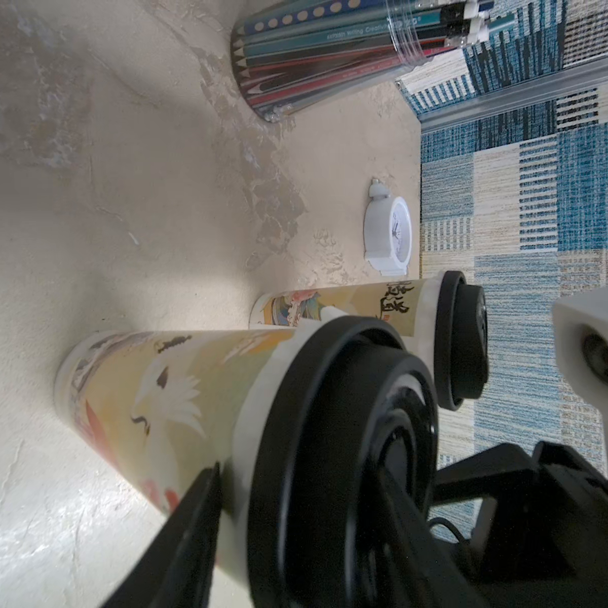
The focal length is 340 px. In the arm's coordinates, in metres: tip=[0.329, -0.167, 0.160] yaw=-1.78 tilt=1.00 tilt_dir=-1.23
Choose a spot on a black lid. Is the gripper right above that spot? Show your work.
Black lid: at (354, 412)
Where the gripper would land: (77, 393)
Offset right in the picture ≈ -0.004 m
Offset up in the picture ≈ 0.026 m (measured in the arm's xy plane; from this camera angle, the point appears below the landing spot)
Picture right, in the arm's axes = (cos(yaw), sin(yaw)) = (cos(-1.78), sin(-1.78)) = (-0.208, -0.978)
Picture up, in the arm's axes = (-sin(yaw), cos(yaw)) = (0.978, -0.208)
Move = offset right * picture right + offset up * picture up = -0.004 * (-0.208, -0.978) + 0.026 * (0.978, -0.208) = (0.026, -0.001) m
Target = tip + move = (0.329, -0.167) + (0.026, -0.001) = (0.355, -0.168) m
Length of the move = sqrt(0.026^2 + (-0.001)^2) = 0.026 m
Lined up (within 0.02 m)? 0.026 >= 0.02, so no
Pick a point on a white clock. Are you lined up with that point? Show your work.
White clock: at (388, 229)
Where the gripper would land: (77, 393)
Offset right in the picture ≈ 0.393 m
Offset up in the picture ≈ 0.134 m
Picture right, in the arm's axes = (cos(yaw), sin(yaw)) = (cos(-1.78), sin(-1.78)) = (-0.208, -0.978)
Picture up, in the arm's axes = (-sin(yaw), cos(yaw)) = (0.978, -0.208)
Move = offset right * picture right + offset up * picture up = 0.393 * (-0.208, -0.978) + 0.134 * (0.978, -0.208) = (0.049, -0.412) m
Target = tip + move = (0.329, -0.167) + (0.049, -0.412) = (0.378, -0.579) m
Length of the move = sqrt(0.049^2 + (-0.412)^2) = 0.415 m
Lined up (within 0.02 m)? 0.415 >= 0.02, so no
